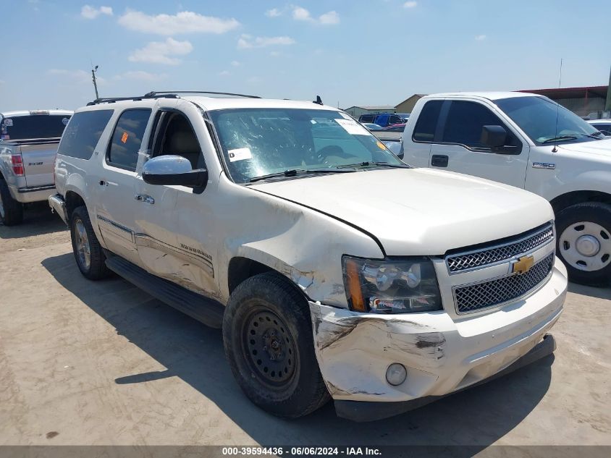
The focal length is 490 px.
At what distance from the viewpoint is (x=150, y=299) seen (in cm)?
509

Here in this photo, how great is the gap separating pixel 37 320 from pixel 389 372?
12.2 feet

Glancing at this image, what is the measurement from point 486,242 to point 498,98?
3.94 metres

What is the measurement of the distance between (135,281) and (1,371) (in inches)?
47.6

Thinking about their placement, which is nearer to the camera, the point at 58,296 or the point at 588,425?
the point at 588,425

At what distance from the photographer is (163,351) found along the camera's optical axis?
12.9 feet

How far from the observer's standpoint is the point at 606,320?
4.27m

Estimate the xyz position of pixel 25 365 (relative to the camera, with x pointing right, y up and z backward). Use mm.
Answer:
(-2173, -1057, -3797)

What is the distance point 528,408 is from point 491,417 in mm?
278

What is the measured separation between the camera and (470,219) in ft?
8.57

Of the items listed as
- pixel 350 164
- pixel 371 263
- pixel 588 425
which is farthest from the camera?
pixel 350 164

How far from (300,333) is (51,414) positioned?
1.81 meters

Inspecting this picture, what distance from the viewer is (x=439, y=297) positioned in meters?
2.39

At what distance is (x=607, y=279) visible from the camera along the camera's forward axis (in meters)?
5.07

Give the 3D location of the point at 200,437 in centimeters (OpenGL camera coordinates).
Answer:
(-61, -121, -285)

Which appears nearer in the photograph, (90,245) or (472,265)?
(472,265)

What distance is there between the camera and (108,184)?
4589 millimetres

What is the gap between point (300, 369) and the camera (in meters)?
2.66

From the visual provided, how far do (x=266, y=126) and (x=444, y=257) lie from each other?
6.17 feet

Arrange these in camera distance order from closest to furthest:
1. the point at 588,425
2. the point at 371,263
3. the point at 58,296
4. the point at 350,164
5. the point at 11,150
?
the point at 371,263, the point at 588,425, the point at 350,164, the point at 58,296, the point at 11,150

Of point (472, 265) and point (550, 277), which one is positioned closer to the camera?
point (472, 265)

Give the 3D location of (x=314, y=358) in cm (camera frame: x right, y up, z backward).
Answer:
(5, -69, -261)

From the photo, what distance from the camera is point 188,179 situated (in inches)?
129
